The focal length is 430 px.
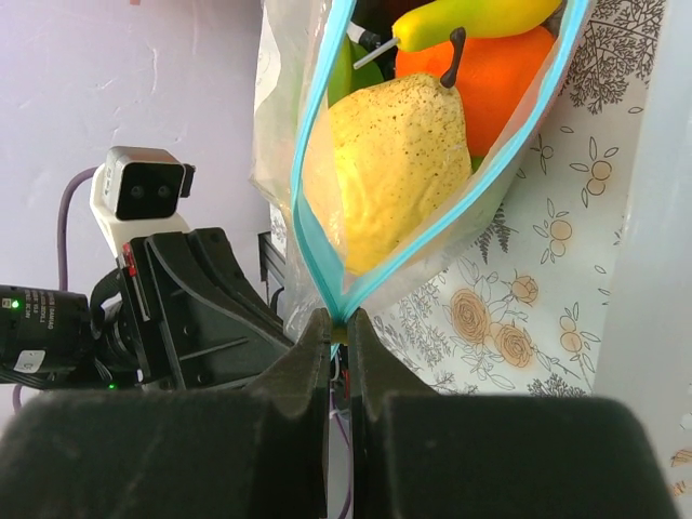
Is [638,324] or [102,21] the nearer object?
[638,324]

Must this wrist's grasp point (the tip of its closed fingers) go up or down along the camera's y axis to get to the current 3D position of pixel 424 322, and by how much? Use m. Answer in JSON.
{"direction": "down", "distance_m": 0.029}

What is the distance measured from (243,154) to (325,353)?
63.4 cm

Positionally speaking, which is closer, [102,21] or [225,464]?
[225,464]

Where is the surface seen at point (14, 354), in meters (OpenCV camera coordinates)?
(-0.206, 0.056, 0.261)

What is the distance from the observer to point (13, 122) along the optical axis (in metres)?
0.537

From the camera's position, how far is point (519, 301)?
0.257 m

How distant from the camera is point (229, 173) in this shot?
27.03 inches

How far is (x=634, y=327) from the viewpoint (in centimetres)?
9.2

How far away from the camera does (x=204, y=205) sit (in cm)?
68.9

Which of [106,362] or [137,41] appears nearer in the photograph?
[106,362]

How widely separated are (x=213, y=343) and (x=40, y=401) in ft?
0.742

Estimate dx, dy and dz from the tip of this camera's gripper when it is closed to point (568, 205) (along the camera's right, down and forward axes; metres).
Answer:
(0.115, -0.049, 0.068)

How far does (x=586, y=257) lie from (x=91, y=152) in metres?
0.627

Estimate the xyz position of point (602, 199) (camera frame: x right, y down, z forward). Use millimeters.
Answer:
(122, -31, 200)

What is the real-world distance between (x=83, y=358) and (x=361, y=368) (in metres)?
0.288

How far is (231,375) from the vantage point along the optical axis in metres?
0.245

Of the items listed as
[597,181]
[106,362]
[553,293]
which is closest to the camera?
[597,181]

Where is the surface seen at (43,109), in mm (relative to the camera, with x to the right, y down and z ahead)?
(-393, -201, 546)

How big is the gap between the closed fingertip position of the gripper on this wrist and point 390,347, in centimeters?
27.1

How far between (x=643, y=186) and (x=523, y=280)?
0.571 ft

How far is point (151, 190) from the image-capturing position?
0.272m

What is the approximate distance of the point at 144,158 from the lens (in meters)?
0.261

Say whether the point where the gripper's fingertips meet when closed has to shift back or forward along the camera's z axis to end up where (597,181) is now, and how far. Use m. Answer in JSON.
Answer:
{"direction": "forward", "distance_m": 0.051}

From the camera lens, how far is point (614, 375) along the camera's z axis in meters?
0.098

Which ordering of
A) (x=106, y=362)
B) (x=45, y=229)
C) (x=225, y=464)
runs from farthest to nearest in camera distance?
(x=45, y=229), (x=106, y=362), (x=225, y=464)

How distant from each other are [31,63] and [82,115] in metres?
0.075
